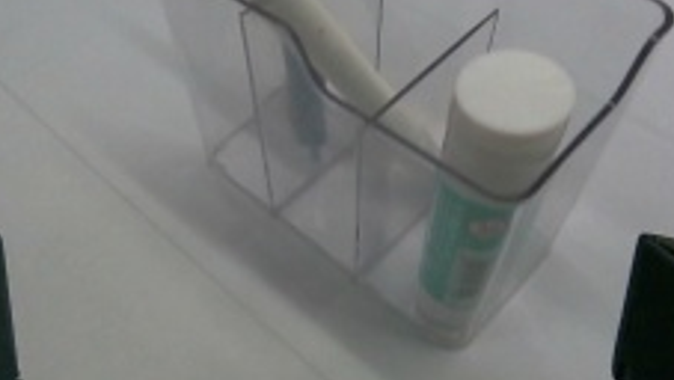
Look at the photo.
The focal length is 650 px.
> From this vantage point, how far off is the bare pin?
I don't see a bare pin.
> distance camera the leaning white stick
It's about 16.1cm away.
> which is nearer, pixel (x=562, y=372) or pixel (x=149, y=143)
The nearer one is pixel (x=562, y=372).
